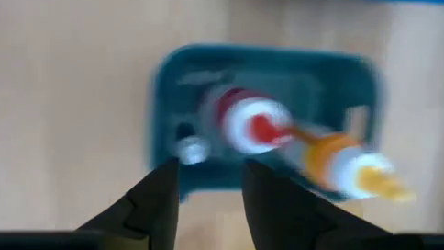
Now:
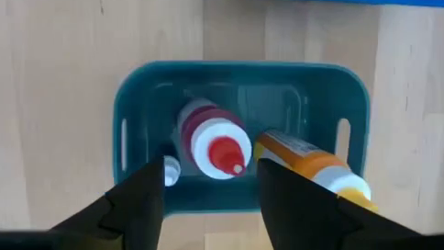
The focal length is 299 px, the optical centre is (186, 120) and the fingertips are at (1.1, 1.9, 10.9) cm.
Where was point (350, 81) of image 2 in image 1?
[366, 70]
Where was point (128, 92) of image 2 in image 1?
[165, 72]
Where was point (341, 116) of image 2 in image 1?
[356, 103]
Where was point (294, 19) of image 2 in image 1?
[311, 12]
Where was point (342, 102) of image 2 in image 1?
[356, 90]
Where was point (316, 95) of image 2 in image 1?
[331, 83]
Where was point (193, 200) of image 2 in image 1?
[214, 179]
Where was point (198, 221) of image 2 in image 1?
[215, 201]
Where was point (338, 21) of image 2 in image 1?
[350, 16]
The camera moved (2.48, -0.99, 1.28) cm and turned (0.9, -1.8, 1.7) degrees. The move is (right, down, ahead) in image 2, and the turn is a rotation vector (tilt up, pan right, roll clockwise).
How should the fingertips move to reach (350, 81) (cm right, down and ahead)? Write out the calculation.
Same point in image 1: (366, 70)
Lens distortion: small
With the camera's turn undone = (366, 70) rotated by (-0.9, 1.8, -1.7) degrees = (377, 68)
Parallax in x = 377 - 350 = 27 px
Pixels from centre = 377 - 186 = 191 px
Depth = (focal length × move right - pixels from centre × move ahead) / parallax = (299 × 2.48 - 191 × 1.28) / 27 = (741.52 - 244.48) / 27 = 497.04 / 27 = 18.4 cm
Right of the camera = (x - centre x) × depth / focal length = (350 - 186) × 18.4 / 299 = 10.1 cm
Down from the camera = (y - centre y) × depth / focal length = (81 - 120) × 18.4 / 299 = -2.4 cm
Offset = (right, down, depth) - fingertips = (10.1, -2.4, 18.4) - (1.1, 1.9, 10.9) = (9.0, -4.3, 7.5) cm
Would closing now pinch that exact spot? no
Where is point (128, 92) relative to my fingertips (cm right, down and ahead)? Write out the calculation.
Same point in image 1: (165, 72)
Lens distortion: small
With the camera's turn undone = (165, 72) rotated by (-0.9, 1.8, -1.7) degrees = (173, 77)
Parallax in x = 173 - 128 = 45 px
Pixels from centre = 173 - 186 = -13 px
Depth = (focal length × move right - pixels from centre × move ahead) / parallax = (299 × 2.48 - (-13) × 1.28) / 45 = (741.52 - (-16.64)) / 45 = 758.16 / 45 = 16.8 cm
Right of the camera = (x - centre x) × depth / focal length = (128 - 186) × 16.8 / 299 = -3.3 cm
Down from the camera = (y - centre y) × depth / focal length = (92 - 120) × 16.8 / 299 = -1.6 cm
Offset = (right, down, depth) - fingertips = (-3.3, -1.6, 16.8) - (1.1, 1.9, 10.9) = (-4.4, -3.5, 5.9) cm
Would closing now pinch that exact spot? no
